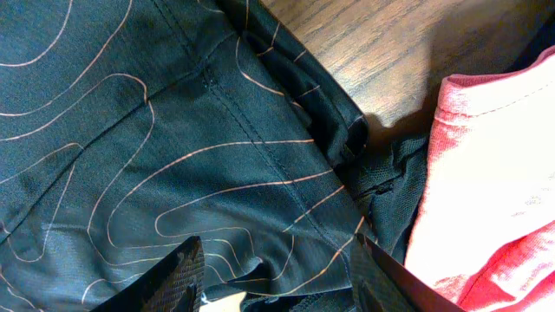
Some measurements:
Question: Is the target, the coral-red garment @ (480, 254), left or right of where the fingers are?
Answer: right

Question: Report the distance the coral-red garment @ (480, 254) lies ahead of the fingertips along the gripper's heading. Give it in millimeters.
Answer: 58

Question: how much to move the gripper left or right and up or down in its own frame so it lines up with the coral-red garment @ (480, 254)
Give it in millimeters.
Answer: right 125, then down 55

